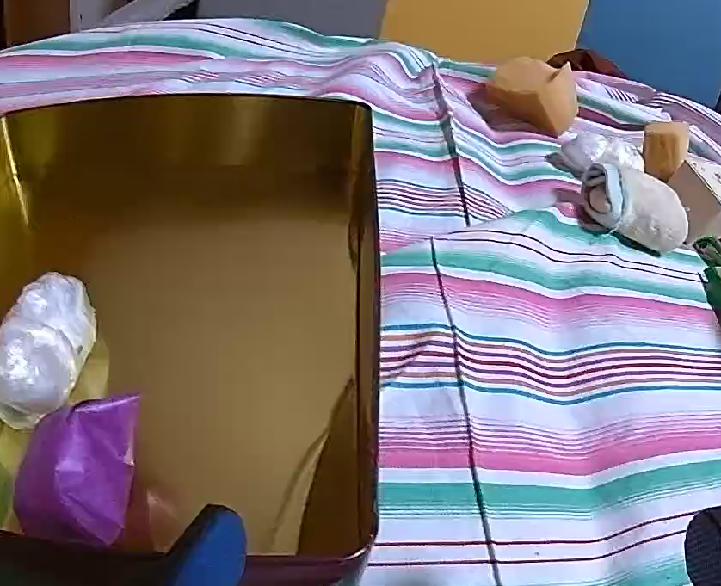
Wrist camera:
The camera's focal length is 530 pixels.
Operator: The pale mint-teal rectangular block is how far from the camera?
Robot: Not visible
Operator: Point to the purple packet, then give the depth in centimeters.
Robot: (81,475), 13.6cm
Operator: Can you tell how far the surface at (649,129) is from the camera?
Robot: About 37.3cm
